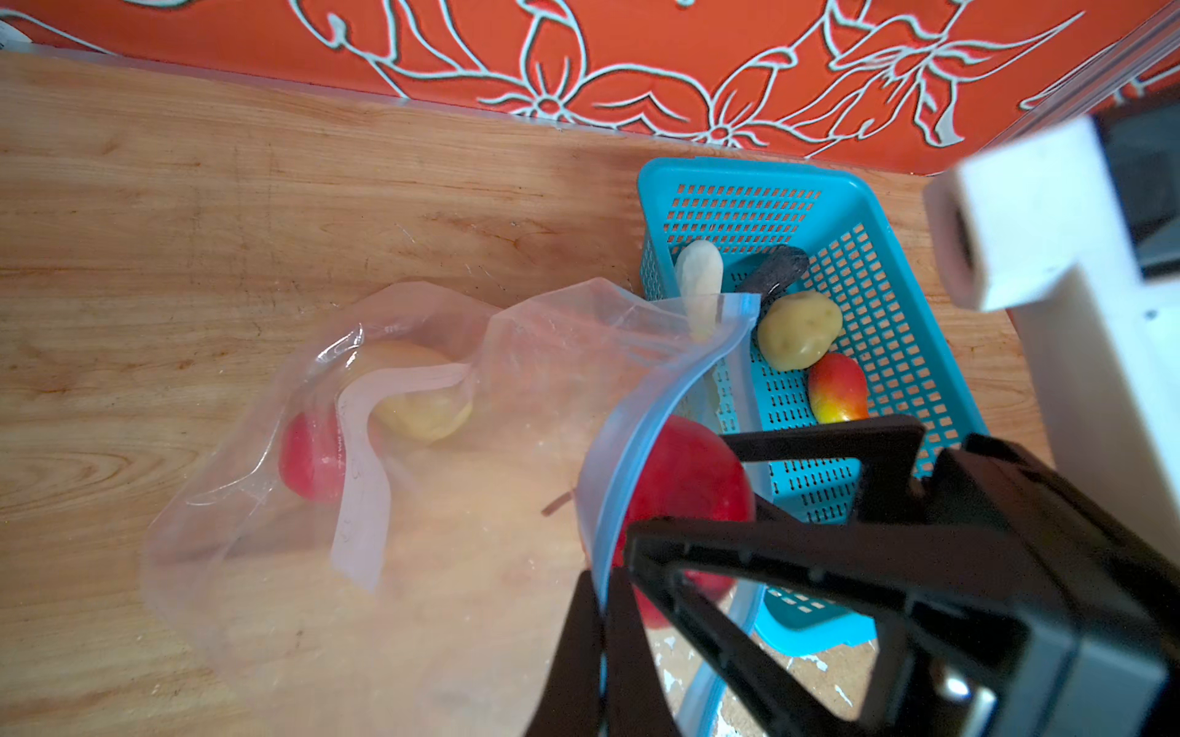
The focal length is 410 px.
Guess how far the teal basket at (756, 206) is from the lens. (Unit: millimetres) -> Looks like 420 millimetres.
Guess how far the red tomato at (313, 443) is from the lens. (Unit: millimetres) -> Looks like 259 millimetres.
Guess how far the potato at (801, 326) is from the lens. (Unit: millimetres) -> Looks like 402 millimetres.
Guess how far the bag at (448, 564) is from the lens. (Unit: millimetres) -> Looks like 303 millimetres.
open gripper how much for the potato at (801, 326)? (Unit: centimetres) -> About 8.5 centimetres, judging by the image.
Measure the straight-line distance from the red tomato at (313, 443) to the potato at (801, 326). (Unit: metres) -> Looks like 0.408 metres.
